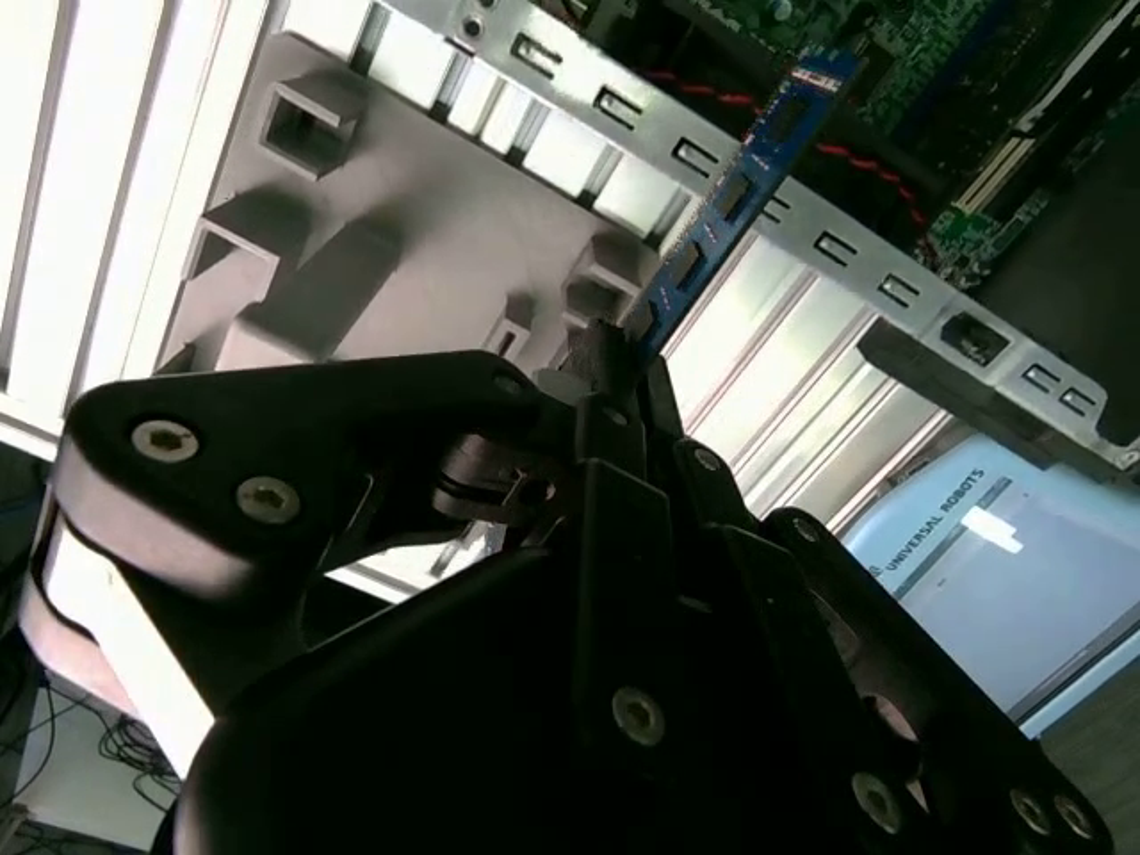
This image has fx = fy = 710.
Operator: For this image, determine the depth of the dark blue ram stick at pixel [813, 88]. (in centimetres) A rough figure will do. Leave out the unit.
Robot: 13
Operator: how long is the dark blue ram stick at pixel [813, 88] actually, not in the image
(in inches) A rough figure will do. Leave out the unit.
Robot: 3
